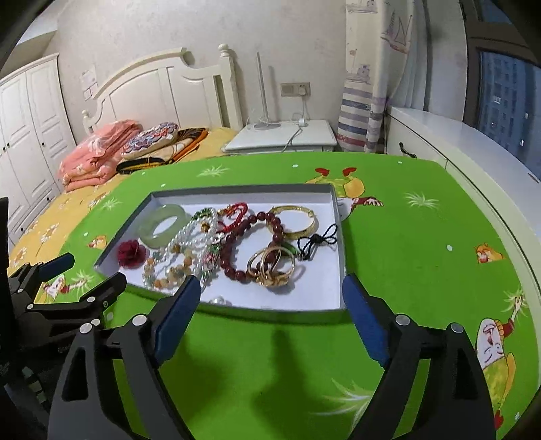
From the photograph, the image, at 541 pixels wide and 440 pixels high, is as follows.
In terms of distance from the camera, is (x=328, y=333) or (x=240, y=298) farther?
(x=240, y=298)

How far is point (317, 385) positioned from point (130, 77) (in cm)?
178.9

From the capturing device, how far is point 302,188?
0.877ft

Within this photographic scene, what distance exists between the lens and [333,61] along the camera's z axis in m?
0.885

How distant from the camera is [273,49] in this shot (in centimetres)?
88.7

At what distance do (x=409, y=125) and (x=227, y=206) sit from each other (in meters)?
0.580

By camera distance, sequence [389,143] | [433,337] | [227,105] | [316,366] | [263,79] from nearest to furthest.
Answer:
[433,337], [316,366], [389,143], [263,79], [227,105]

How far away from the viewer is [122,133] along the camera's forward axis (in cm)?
107.1

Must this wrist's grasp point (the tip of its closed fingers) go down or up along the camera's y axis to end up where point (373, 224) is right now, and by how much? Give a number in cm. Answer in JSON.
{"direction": "up", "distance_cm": 3.6}

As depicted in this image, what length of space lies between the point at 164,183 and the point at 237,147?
1.956 ft

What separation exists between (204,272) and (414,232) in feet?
0.830

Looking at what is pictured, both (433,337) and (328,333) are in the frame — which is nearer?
(433,337)

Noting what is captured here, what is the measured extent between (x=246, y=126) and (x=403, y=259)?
1236 millimetres

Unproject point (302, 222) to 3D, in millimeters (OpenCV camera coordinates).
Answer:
(37, -2, 253)

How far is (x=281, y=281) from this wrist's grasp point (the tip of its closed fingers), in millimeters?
61

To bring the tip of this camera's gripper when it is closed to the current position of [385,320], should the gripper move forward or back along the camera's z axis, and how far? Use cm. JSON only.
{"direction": "back", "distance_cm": 5.8}

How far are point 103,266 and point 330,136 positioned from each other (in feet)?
3.221

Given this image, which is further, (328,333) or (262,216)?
(262,216)

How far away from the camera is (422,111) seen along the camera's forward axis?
0.561 metres

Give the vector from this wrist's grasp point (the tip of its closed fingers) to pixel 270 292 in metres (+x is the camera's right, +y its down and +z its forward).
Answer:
(-0.003, 0.028, 0.060)

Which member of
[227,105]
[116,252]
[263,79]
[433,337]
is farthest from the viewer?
[227,105]

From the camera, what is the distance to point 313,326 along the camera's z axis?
0.160 metres

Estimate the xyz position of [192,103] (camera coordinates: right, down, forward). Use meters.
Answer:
(-0.516, -0.781, 1.119)

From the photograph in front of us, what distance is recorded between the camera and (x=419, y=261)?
0.187 m

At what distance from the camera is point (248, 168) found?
0.386m

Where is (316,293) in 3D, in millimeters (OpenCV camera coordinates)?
(41, 64, 182)

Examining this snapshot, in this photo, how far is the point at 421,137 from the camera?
1.402 feet
